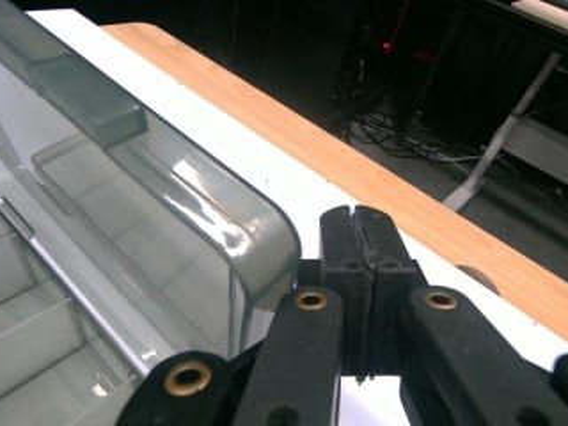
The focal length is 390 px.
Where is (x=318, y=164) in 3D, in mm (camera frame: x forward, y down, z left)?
(400, -51, -37)

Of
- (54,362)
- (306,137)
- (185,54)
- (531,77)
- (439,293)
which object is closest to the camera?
(439,293)

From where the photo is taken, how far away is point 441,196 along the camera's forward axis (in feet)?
5.174

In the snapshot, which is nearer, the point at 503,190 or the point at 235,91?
the point at 235,91

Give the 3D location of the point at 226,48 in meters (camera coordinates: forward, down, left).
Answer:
(1.440, -0.604, 0.209)

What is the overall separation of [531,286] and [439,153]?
1.605 meters

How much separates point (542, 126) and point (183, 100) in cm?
143.3

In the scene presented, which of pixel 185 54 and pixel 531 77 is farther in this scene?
pixel 531 77

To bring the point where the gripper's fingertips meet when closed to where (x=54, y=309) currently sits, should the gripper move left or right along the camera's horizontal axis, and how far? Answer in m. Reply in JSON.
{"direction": "left", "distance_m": 0.118}

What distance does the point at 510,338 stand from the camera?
259 mm

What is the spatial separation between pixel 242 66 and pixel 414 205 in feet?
4.308

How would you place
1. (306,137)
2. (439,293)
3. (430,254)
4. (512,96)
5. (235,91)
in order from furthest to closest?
(512,96) → (235,91) → (306,137) → (430,254) → (439,293)

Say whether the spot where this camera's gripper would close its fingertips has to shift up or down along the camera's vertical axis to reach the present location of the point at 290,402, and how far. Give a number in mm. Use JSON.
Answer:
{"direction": "down", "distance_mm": 17}

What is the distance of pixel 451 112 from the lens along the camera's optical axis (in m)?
1.781

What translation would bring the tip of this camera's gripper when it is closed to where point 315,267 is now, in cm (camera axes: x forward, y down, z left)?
(-2.2, 0.6, 1.2)

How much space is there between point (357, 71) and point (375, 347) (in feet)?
5.873

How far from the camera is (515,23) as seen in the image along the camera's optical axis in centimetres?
80.3

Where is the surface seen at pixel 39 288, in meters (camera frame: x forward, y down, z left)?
(0.227, 0.042, 0.135)

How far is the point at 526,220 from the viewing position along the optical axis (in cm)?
155.2

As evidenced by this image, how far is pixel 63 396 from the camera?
18.9 centimetres

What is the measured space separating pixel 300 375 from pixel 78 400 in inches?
7.13

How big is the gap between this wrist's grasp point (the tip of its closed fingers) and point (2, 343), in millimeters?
150

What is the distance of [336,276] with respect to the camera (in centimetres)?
7.8

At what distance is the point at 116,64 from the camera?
42.3 cm

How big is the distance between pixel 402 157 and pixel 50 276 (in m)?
1.703

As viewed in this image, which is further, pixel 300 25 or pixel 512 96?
pixel 512 96

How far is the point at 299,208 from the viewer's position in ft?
1.034
